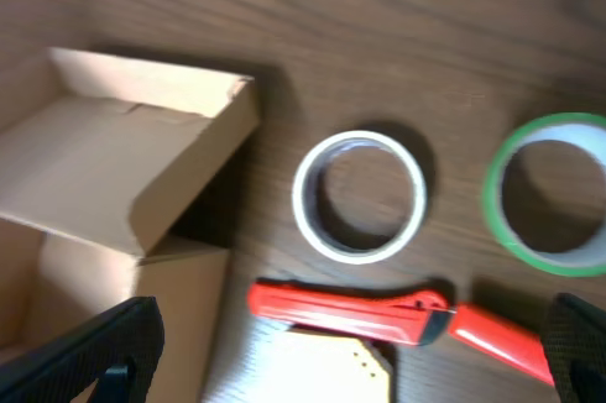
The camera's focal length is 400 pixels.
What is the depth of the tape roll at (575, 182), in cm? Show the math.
Physical span ≈ 9.5 cm
Endpoints: (575, 113), (575, 276)
Apparent span = 276 − 113 = 163 px
Depth = focal length × physical span / apparent span = 400 × 9.5 / 163 = 23.3 cm
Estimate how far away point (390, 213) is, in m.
0.29
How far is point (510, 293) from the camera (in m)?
0.27
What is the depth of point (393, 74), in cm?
29.7
